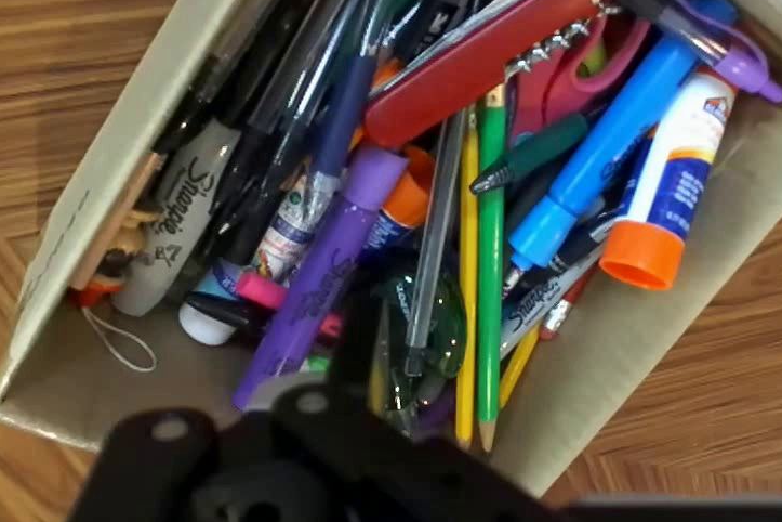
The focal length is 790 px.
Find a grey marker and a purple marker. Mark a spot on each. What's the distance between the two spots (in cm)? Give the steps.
Grey marker: at (174, 219), depth ≈ 26.8 cm
Purple marker: at (320, 279), depth ≈ 27.8 cm
Gap across the image ≈ 5.2 cm
Depth gap = 27.8 - 26.8 = 1.0 cm
Distance = √(gap across the image² + depth gap²) = √(5.2² + 1.0²) = 5.3 cm
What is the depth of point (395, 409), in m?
0.317
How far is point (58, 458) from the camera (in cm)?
36.6
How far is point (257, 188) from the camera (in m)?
0.252
